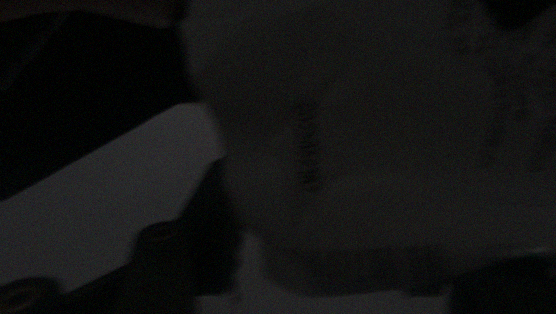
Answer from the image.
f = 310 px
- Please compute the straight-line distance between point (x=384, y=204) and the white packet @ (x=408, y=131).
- Roughly 1.6 centimeters.
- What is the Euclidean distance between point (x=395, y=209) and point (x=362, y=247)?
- Roughly 1.1 centimeters.
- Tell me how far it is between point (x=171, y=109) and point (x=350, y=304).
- Roughly 47.3 centimeters.
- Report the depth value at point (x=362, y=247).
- Roughly 6.6 centimeters.
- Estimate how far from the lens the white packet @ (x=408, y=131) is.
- Roughly 6.2 centimeters.
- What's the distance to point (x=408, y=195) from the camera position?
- Roughly 6.5 centimeters.
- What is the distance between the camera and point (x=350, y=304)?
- Roughly 19.8 centimeters.
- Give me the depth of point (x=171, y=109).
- Roughly 56.5 centimeters.
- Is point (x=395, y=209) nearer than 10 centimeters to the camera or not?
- Yes.
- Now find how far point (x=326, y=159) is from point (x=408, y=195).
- Roughly 1.9 centimeters.
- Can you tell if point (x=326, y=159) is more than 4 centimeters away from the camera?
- Yes.
